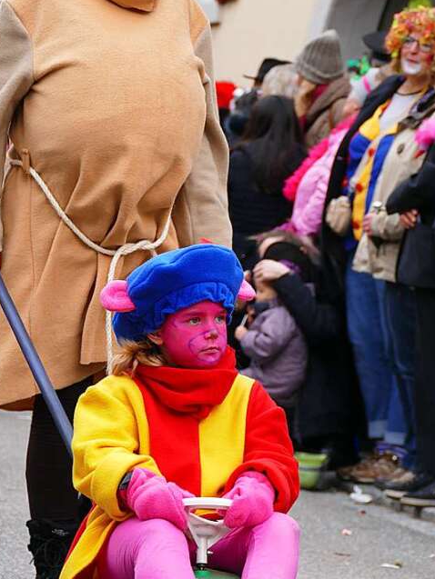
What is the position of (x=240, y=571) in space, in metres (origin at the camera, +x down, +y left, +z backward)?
(0.68, -0.06, -5.07)

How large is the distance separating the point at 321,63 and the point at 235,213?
0.98 m

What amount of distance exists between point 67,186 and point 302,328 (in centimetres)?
493

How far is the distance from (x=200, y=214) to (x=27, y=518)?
265cm

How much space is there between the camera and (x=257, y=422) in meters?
5.23

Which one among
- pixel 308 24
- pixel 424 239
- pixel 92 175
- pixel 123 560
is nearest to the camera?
pixel 123 560

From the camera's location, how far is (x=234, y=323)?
12.5 meters

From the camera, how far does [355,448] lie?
11055 millimetres

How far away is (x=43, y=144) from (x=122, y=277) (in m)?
0.44

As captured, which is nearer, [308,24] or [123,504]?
[123,504]

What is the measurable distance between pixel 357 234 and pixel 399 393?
2.71 feet

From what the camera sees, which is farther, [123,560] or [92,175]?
[92,175]

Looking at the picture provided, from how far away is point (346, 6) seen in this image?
54.6ft

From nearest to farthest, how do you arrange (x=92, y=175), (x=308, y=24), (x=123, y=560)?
1. (x=123, y=560)
2. (x=92, y=175)
3. (x=308, y=24)

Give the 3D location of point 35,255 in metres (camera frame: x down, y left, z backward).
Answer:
(-0.10, 0.52, -6.04)

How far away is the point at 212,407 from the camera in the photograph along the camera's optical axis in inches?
206

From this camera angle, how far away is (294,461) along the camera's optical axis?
5.18 m

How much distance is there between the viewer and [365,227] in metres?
10.2

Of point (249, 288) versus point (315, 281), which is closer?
point (249, 288)

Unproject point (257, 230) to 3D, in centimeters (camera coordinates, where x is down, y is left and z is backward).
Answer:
(-33, -22, -1181)

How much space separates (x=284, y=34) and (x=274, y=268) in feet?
23.2

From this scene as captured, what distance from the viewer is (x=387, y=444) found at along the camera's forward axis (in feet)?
34.7

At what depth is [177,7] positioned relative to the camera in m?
6.06
